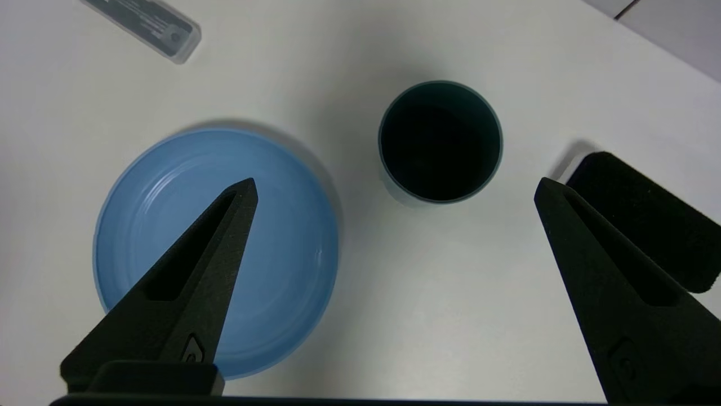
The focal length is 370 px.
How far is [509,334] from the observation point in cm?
30.2

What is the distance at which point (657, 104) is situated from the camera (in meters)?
0.314

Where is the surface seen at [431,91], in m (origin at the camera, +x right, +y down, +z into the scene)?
(0.040, -0.068, 0.218)

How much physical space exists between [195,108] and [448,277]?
26.8 centimetres

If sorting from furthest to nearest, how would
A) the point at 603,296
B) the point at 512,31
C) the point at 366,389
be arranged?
the point at 512,31
the point at 366,389
the point at 603,296

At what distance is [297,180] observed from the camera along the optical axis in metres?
0.304

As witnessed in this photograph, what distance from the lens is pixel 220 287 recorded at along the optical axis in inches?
3.56

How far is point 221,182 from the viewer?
0.312m

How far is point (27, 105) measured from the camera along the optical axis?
33.2cm

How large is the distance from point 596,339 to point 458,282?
0.226 meters

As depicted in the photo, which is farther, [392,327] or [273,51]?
[273,51]

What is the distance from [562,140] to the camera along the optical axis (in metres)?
0.314

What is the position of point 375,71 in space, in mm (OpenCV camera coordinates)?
(11, -118, 324)

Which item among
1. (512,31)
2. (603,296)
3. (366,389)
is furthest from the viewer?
(512,31)

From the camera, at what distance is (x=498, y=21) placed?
1.064ft

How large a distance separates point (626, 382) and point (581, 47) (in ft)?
1.090

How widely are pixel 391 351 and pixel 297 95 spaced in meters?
0.235

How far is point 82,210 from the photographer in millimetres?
322

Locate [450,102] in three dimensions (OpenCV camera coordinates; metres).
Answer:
(0.056, -0.066, 0.233)

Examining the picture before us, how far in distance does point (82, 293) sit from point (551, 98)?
0.443m

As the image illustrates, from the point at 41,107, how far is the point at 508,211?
428 mm

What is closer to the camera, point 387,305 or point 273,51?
point 387,305

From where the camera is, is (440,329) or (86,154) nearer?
(440,329)
